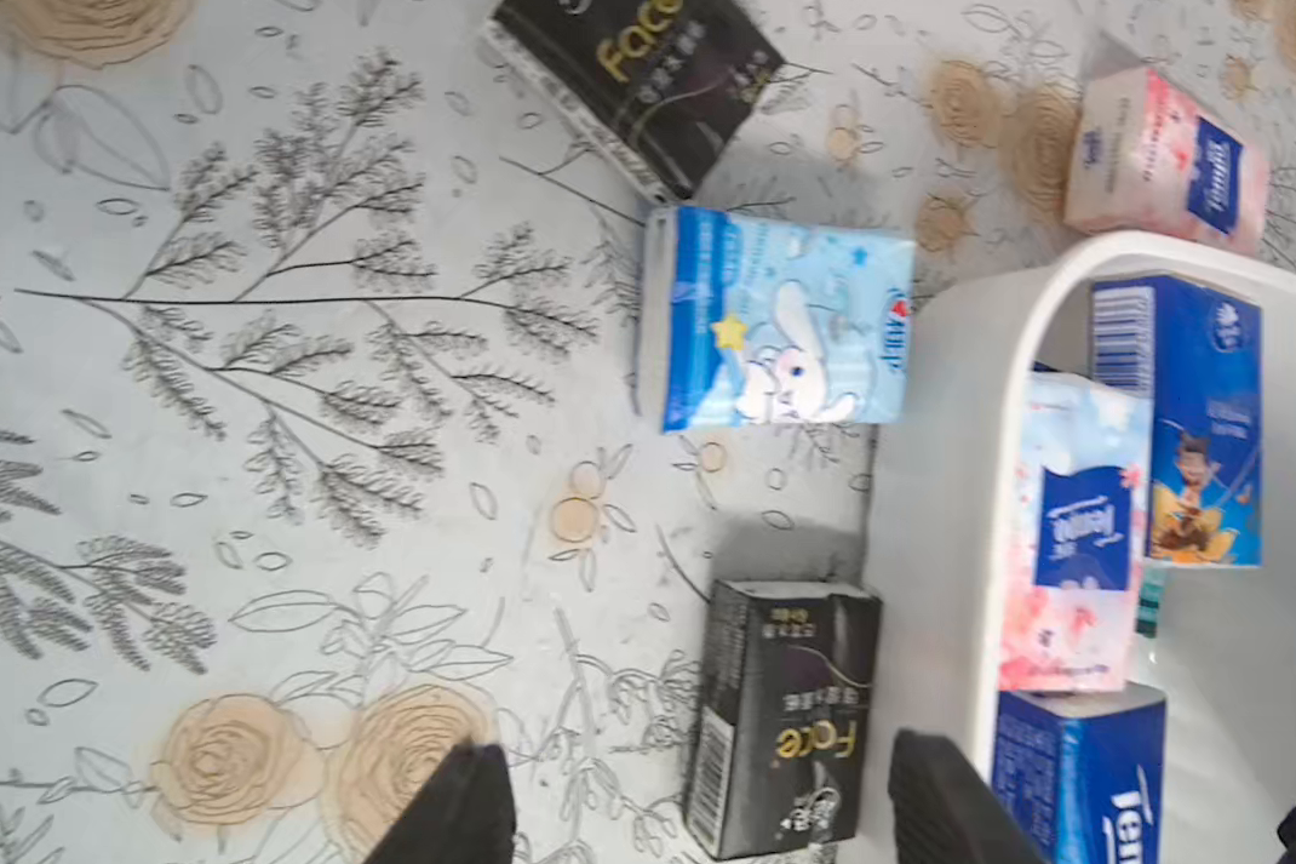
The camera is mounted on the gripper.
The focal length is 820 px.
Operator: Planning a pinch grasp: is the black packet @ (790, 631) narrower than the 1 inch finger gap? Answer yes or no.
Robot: No.
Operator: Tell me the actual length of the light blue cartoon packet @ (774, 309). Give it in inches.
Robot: 2.9
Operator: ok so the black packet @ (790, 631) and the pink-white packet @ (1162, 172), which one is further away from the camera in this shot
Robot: pink-white packet
